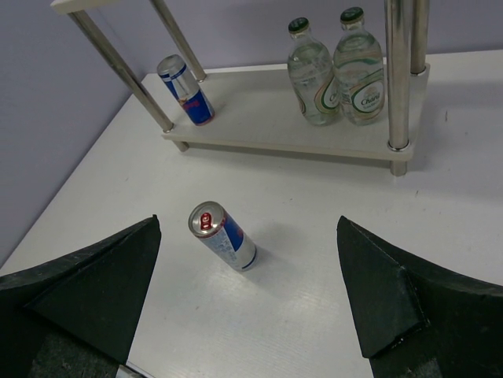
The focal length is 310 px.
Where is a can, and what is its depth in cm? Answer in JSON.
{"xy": [212, 224], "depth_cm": 39.1}
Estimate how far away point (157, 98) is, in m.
0.889
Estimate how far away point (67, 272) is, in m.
0.081
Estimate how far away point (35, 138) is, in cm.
75.4
